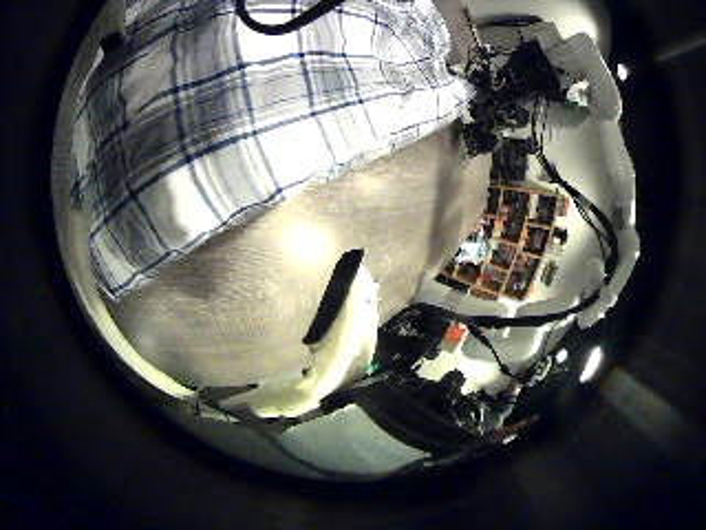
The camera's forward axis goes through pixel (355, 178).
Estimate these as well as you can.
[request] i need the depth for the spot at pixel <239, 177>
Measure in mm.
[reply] About 62 mm.
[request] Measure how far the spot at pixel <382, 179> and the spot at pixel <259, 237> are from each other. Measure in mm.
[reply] About 130 mm.
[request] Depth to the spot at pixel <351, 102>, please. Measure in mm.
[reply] About 94 mm.
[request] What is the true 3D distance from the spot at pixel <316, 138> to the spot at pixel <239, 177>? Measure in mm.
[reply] About 41 mm.
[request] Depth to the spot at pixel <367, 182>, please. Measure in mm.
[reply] About 166 mm.
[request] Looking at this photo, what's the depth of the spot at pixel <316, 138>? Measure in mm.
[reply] About 83 mm.
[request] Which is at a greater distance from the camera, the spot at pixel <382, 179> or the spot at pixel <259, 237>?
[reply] The spot at pixel <382, 179>.
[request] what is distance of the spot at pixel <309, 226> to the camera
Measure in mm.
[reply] About 131 mm.
